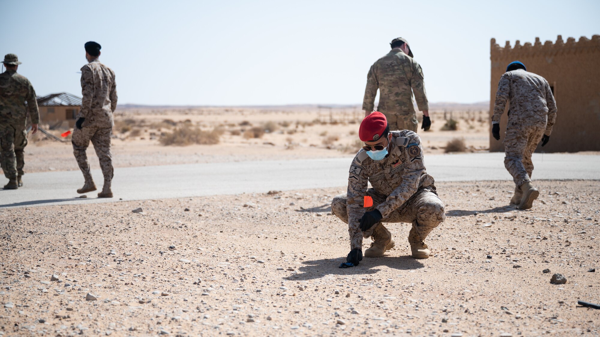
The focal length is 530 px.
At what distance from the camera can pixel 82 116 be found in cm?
744

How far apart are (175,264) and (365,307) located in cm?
186

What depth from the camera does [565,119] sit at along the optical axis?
16.8 metres

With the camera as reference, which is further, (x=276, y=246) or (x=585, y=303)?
(x=276, y=246)

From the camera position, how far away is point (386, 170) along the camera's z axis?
4.55 m

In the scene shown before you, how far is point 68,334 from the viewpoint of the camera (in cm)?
304

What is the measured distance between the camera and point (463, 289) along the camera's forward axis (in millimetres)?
3850

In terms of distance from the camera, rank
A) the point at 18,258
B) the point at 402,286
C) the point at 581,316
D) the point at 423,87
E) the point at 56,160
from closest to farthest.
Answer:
the point at 581,316
the point at 402,286
the point at 18,258
the point at 423,87
the point at 56,160

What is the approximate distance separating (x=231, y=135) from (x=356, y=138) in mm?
8220

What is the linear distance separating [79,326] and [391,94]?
5368 millimetres

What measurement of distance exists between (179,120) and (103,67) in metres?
62.2

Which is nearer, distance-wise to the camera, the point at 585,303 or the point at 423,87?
the point at 585,303

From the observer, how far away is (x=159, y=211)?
7090mm

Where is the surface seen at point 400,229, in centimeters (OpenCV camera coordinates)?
(115, 71, 609)

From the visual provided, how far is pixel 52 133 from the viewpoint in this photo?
2997 cm

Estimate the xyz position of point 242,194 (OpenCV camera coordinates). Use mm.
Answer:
(-924, 418, 8477)

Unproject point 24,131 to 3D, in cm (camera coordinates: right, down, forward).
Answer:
(-462, -62, 888)

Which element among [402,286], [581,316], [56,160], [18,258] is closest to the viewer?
[581,316]

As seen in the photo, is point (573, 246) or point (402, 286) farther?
point (573, 246)

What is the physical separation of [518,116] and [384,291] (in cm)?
433

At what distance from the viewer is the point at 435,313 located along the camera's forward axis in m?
3.37

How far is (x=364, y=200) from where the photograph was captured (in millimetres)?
4328

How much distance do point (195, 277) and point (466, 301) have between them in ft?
6.71
